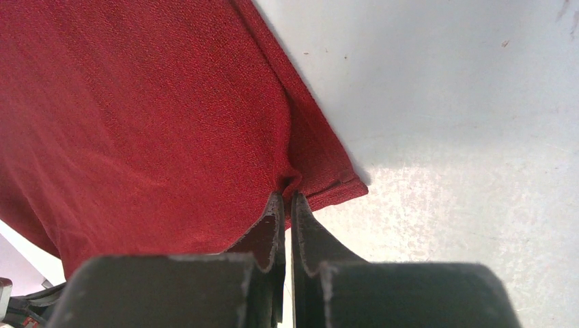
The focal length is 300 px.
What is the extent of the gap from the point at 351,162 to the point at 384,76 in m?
0.043

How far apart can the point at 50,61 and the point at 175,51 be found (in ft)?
0.365

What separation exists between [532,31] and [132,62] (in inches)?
6.93

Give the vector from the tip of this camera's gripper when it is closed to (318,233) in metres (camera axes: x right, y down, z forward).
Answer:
(0.010, 0.005, -0.056)

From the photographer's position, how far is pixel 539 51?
88 mm

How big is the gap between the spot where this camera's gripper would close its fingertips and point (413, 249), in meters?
0.071

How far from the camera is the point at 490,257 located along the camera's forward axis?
5.34 inches

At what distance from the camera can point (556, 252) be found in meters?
0.121

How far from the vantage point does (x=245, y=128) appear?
0.153m

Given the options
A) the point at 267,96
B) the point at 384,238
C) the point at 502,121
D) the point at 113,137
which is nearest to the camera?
the point at 502,121

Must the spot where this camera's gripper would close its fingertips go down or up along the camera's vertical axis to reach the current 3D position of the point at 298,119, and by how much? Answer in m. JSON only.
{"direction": "up", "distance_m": 0.037}

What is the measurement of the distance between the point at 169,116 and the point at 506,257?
187 mm

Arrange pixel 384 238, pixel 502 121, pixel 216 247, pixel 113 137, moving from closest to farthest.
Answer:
1. pixel 502 121
2. pixel 384 238
3. pixel 113 137
4. pixel 216 247

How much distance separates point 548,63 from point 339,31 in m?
0.067

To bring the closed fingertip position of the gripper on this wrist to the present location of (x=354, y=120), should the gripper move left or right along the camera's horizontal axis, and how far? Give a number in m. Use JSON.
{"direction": "right", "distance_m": 0.028}

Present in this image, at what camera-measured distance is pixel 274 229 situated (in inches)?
3.80

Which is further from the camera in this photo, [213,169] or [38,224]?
[38,224]

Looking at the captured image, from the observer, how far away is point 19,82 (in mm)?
219

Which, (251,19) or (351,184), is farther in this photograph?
(351,184)

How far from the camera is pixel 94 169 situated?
0.246m

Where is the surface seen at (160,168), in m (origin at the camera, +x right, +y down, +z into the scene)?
(-0.092, 0.003, 0.205)

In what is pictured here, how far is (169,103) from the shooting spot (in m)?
0.165

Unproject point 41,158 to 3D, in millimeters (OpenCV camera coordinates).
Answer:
(-238, -6, 276)

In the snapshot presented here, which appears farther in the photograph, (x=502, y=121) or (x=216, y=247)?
(x=216, y=247)

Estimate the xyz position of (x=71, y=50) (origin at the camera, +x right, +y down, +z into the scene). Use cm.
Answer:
(-13.4, -6.9, 17.6)

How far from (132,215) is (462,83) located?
0.274 meters

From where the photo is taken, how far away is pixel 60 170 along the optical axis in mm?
274
